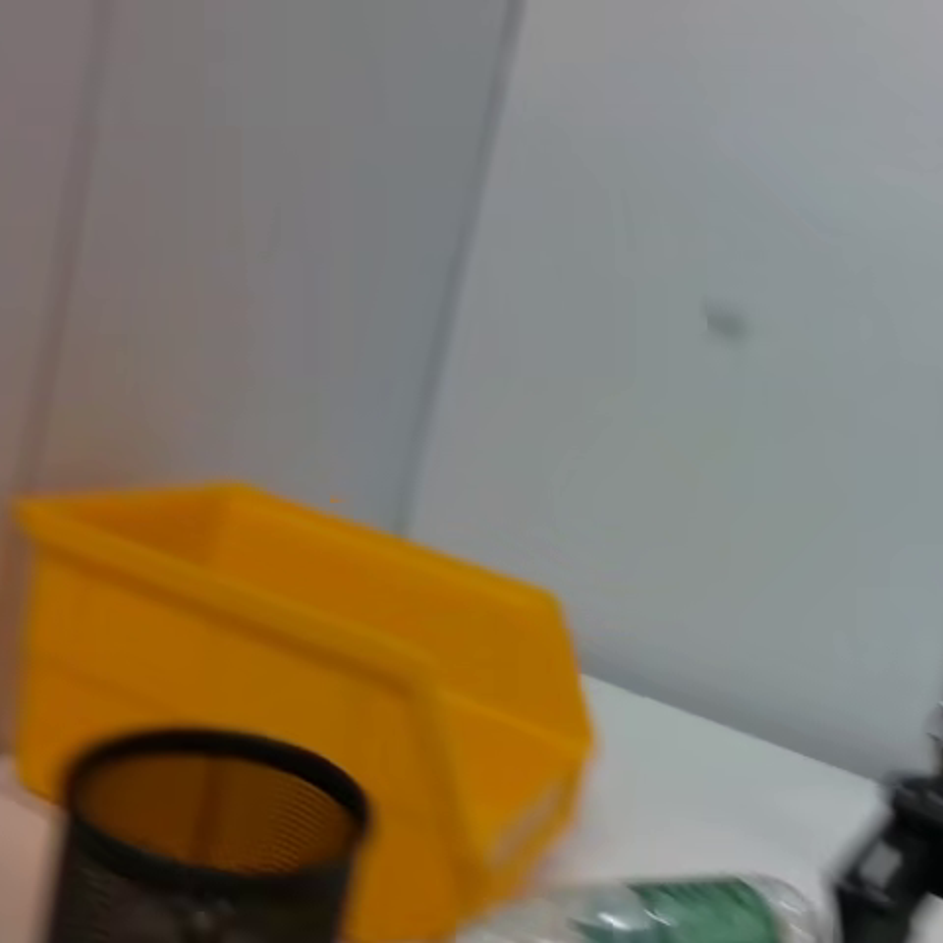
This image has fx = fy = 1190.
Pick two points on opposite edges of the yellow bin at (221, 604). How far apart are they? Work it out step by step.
True size ≈ 24.0 cm
Opposite edges: (31, 612), (573, 810)
Apparent size = √((573 − 31)² + (810 − 612)²) = 577 px
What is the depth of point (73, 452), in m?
0.520
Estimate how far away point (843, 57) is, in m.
0.795
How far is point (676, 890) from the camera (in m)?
0.431
